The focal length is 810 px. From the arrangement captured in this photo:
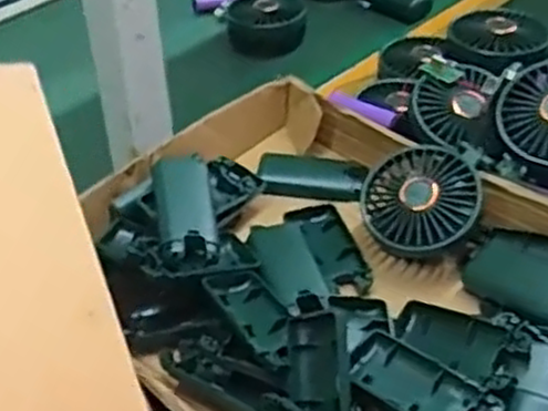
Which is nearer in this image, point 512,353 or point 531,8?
point 512,353

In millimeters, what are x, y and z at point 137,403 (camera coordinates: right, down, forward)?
(-58, 84, 338)

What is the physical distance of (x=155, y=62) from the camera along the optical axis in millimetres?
609

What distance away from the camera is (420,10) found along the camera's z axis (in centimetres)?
93.9

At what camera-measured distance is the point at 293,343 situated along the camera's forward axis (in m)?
0.51

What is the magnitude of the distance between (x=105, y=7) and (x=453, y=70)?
0.912 ft

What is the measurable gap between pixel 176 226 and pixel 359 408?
0.18 meters

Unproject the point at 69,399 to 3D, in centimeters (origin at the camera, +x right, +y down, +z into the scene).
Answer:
(-8.6, 8.1, 33.2)

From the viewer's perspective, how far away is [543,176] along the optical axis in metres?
0.64

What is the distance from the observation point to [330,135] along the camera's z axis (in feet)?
2.35

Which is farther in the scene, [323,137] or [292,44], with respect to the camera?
[292,44]

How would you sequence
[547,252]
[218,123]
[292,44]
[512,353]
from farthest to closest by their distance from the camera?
1. [292,44]
2. [218,123]
3. [547,252]
4. [512,353]

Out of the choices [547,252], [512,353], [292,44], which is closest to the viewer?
[512,353]

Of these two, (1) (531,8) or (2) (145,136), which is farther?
(1) (531,8)

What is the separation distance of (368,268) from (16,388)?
33.1 centimetres

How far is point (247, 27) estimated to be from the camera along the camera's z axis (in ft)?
2.89

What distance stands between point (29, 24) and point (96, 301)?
0.71m

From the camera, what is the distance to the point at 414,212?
1.968 ft

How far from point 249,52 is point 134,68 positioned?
1.091 feet

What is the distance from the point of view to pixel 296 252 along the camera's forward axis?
600 millimetres

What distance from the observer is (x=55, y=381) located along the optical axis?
1.097 ft

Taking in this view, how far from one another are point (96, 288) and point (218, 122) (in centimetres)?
34.3

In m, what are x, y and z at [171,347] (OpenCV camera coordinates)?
(-0.070, 0.096, 0.544)
